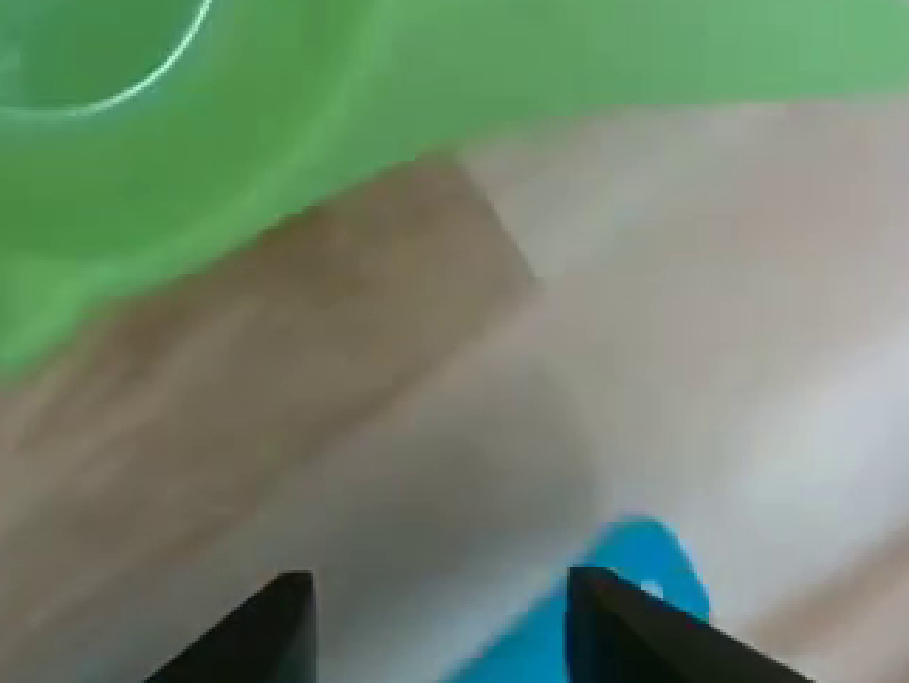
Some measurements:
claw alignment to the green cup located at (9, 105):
Left by 5cm and up by 6cm
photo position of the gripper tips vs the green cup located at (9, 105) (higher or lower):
Lower
